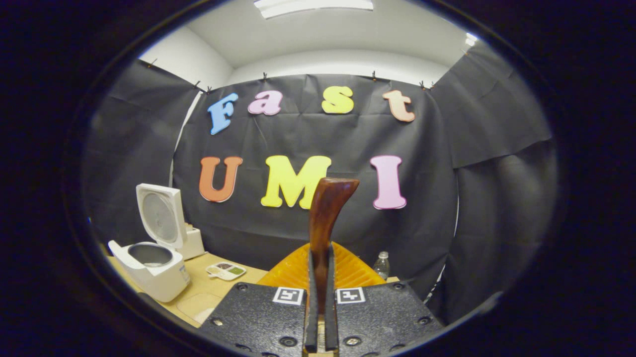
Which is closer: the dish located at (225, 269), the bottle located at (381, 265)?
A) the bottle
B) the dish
A
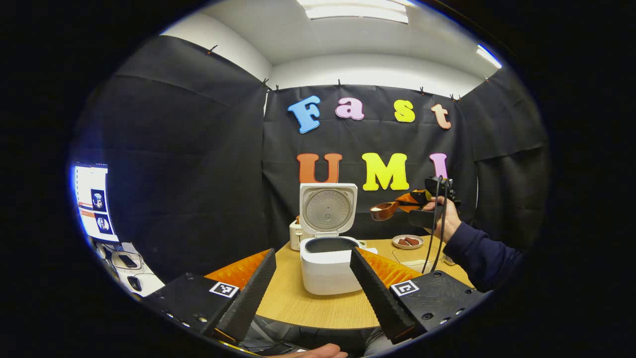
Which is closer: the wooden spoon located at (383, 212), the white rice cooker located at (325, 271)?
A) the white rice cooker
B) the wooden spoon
A
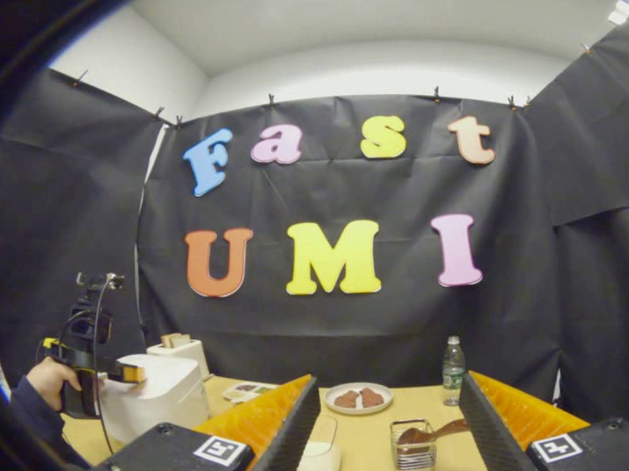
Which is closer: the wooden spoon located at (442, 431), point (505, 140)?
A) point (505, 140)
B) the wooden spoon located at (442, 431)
B
